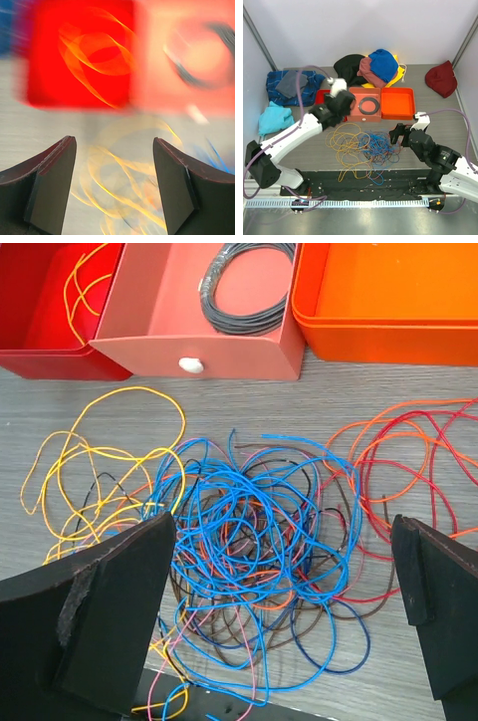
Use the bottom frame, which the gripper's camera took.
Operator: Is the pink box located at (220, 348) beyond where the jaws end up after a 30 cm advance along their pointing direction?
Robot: no
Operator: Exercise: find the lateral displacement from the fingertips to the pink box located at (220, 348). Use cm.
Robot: 5.4 left
